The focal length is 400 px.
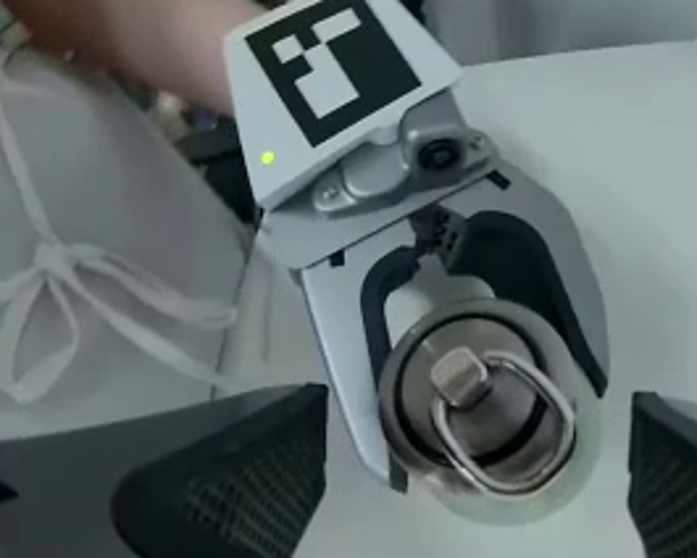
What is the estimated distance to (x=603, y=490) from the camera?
17.3 centimetres

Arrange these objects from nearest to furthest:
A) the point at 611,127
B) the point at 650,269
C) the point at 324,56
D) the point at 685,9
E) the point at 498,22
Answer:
1. the point at 324,56
2. the point at 650,269
3. the point at 611,127
4. the point at 685,9
5. the point at 498,22

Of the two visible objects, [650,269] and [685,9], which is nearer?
[650,269]

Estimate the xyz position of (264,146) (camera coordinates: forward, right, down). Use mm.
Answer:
(146, -32, -47)

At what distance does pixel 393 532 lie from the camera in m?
0.217

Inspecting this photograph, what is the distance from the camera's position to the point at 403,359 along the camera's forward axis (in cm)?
11.1

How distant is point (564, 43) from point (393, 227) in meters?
0.955

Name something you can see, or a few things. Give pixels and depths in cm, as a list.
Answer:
- lid (480, 409): 9.3 cm

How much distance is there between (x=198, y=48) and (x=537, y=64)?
0.338m

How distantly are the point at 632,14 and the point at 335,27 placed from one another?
0.760 m

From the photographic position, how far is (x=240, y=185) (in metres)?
0.745

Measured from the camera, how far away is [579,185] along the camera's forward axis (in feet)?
0.871

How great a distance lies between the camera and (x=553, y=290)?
0.501 feet

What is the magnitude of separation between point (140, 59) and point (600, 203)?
1.195 ft

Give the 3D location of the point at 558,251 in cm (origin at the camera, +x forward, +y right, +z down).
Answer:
(14.8, 8.6, -0.9)

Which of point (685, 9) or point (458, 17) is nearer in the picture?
point (685, 9)

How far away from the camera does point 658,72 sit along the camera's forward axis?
0.282 metres

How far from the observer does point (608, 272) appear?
22.5 cm
